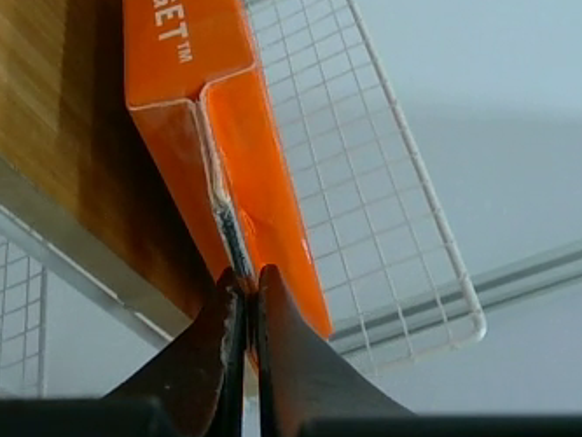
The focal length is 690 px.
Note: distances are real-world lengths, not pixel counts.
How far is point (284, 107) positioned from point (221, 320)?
15.71 inches

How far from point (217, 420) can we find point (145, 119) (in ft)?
0.234

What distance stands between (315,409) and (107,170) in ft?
0.321

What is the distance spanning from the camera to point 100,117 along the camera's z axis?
16.3 centimetres

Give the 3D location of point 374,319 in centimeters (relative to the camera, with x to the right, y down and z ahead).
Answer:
(8.7, 10.5, 72.6)

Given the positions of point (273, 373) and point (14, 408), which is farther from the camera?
point (273, 373)

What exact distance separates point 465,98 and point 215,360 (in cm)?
46.5

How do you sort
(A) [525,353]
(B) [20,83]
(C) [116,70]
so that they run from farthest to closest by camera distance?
1. (A) [525,353]
2. (C) [116,70]
3. (B) [20,83]

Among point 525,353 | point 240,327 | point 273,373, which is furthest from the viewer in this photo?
point 525,353

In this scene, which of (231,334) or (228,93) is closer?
(231,334)

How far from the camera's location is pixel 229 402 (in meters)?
0.078

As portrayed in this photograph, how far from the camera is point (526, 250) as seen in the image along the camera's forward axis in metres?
0.692

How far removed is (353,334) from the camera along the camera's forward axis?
2.403ft

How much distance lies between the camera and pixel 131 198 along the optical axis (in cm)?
16.5

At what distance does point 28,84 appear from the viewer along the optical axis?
0.443 ft

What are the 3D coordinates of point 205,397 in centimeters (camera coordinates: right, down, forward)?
(-1.0, 2.1, 8.1)

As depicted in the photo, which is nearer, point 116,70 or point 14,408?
point 14,408

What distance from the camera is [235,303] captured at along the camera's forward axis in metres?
0.119

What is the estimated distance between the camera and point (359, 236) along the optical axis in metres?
0.624

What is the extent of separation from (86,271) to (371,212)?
1.550 ft

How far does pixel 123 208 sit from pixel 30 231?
28 mm

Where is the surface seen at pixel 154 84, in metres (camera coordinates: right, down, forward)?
(-0.026, -0.025, 0.126)

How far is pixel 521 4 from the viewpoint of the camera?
0.463 metres
